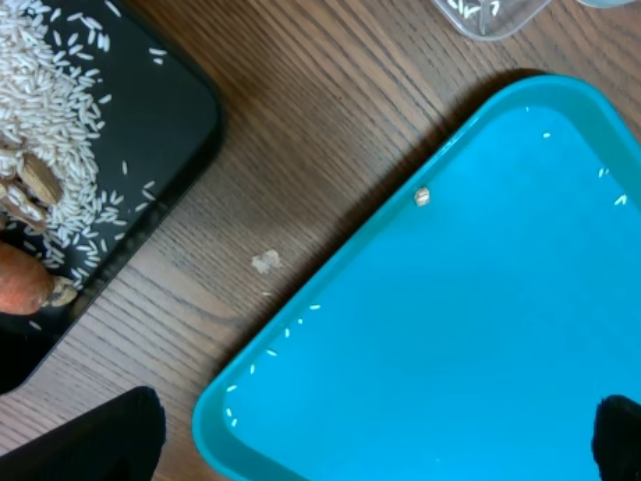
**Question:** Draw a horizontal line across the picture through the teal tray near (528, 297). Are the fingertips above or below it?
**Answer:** below

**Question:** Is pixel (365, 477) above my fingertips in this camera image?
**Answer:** no

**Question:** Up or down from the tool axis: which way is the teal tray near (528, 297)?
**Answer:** down

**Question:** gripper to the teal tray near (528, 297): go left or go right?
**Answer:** right

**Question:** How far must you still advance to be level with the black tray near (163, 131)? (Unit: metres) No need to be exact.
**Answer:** 0.14

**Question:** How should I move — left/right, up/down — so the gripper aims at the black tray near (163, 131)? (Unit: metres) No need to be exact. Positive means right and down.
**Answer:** [-0.10, -0.03]

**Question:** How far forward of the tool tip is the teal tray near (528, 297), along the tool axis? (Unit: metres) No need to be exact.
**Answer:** 0.17

